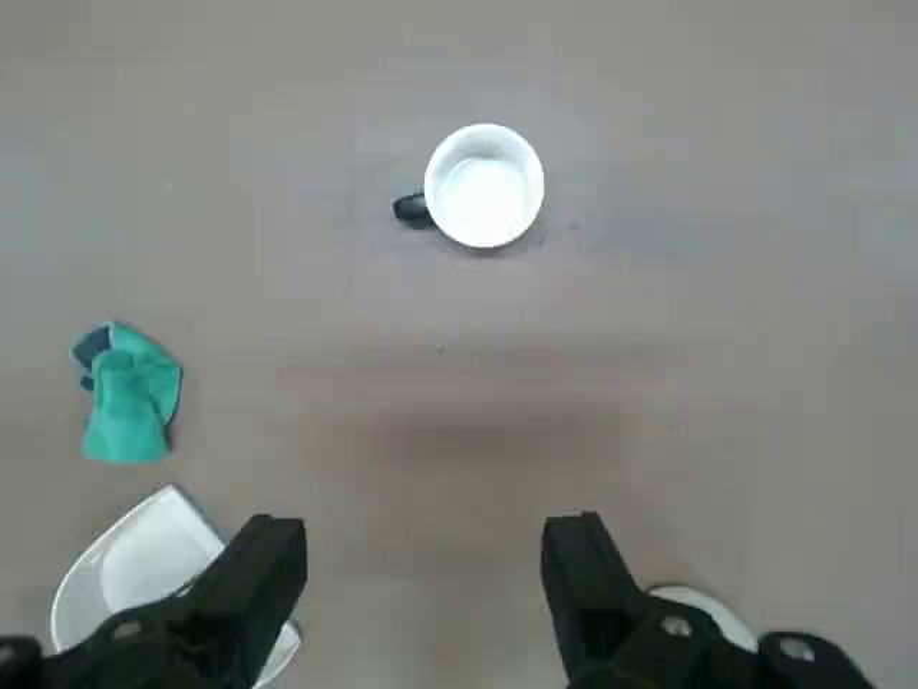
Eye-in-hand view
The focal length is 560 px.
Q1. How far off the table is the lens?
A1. The camera is at 21.3 inches.

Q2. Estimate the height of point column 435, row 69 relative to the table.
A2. Its height is 0.0 inches.

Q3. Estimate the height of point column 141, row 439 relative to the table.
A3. It's 1.2 inches up.

